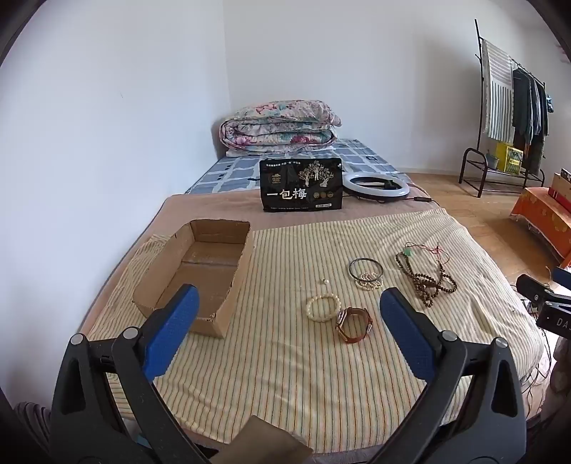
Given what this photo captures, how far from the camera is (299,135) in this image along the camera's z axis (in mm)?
1283

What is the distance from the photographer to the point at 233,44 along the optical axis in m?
1.27

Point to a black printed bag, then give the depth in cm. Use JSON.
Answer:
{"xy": [301, 184], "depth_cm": 62.1}

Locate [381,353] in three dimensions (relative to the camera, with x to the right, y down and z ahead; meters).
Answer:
(0.141, 0.191, 0.266)

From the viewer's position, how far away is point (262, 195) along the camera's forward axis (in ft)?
2.07

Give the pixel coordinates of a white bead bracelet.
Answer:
[323,308]

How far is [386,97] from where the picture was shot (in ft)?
4.93

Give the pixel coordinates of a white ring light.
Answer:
(375, 185)

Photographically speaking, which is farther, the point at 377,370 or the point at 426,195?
the point at 426,195

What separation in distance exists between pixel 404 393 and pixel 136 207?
786 millimetres

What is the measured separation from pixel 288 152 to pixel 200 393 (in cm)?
129.1

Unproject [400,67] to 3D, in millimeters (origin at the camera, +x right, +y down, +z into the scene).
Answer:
(975, -1351, 1335)

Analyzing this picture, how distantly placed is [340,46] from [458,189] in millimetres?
1588

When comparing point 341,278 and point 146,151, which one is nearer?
point 341,278

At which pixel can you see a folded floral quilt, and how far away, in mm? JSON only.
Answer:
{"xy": [278, 123], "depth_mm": 1237}

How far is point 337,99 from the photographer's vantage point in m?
1.55

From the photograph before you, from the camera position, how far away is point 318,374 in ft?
0.83

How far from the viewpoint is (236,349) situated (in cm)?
29.4

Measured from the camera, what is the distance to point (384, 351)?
0.27 m

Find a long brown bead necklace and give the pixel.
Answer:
(426, 278)

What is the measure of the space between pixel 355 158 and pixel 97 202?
4.001ft

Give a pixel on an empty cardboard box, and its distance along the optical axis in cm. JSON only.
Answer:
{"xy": [200, 271], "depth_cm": 43.4}

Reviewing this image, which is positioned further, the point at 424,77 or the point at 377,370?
the point at 424,77
